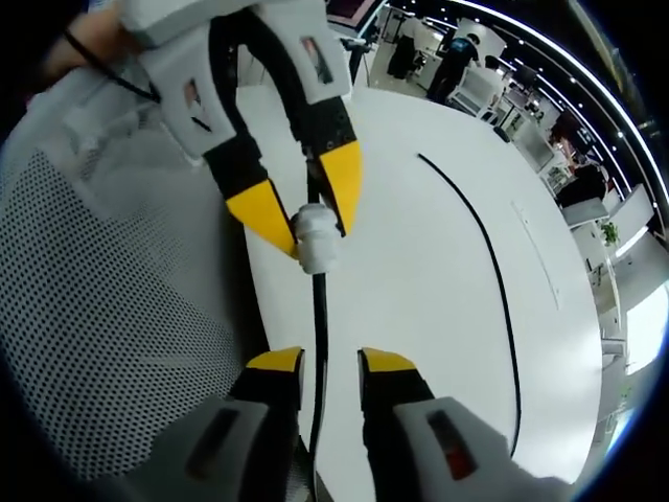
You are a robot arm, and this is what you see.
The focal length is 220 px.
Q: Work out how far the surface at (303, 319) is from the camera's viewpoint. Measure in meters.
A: Approx. 0.197m.
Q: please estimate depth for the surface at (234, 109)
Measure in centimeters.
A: Approx. 7.2cm.
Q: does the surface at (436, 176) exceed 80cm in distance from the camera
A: Nope.
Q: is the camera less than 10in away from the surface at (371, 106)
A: Nope.
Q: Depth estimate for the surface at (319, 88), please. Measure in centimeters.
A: Approx. 7.5cm.
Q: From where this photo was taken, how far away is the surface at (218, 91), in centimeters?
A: Approx. 6.2cm.
